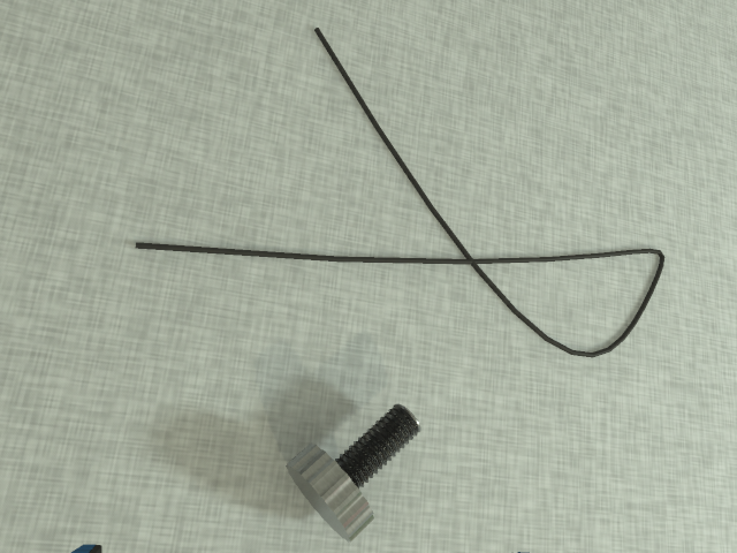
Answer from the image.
1. How far does the camera sit from the bolt at [359, 464], in centimeters? Roughly is fine.
30 centimetres
2. What's the depth of point [521, 61] in this frame, in centimeters? Roughly is fine.
44 centimetres
3. Depth of point [185, 158] from the viewer, in centimeters? Roughly is fine.
34 centimetres
4. Which of point [392, 111] and point [10, 460] is at the greater distance from the camera?
point [392, 111]
5. Check whether point [488, 525] lies at a greater depth than point [698, 313]. (Y/N)
N
